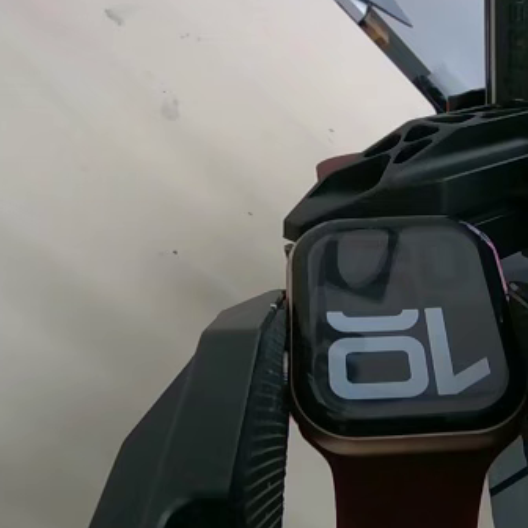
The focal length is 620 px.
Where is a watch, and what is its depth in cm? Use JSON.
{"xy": [406, 373], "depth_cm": 8.7}
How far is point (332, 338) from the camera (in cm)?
9.2
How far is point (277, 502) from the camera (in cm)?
8.0
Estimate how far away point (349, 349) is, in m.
0.090
